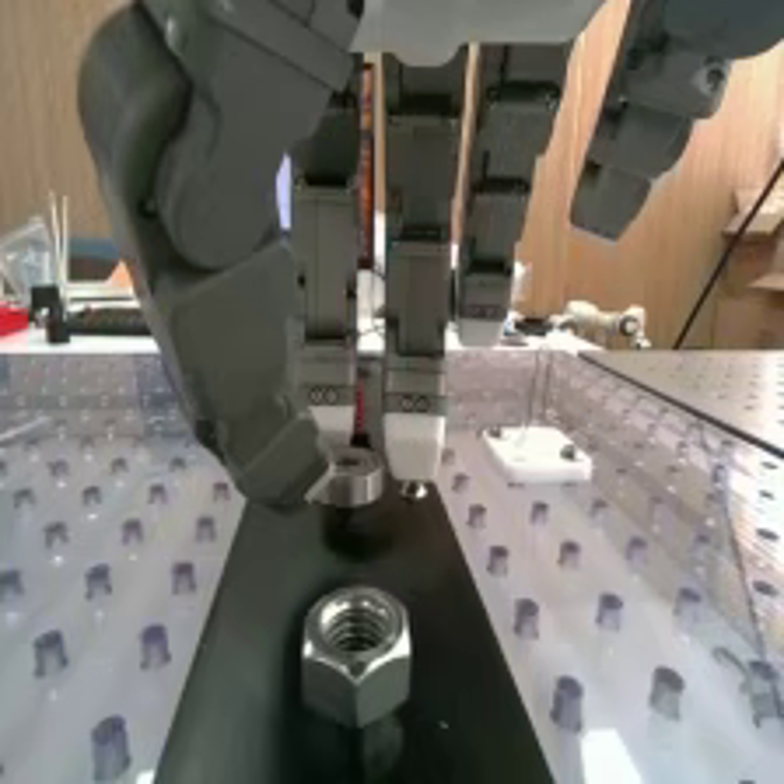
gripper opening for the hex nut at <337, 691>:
17 mm
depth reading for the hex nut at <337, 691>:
76 mm
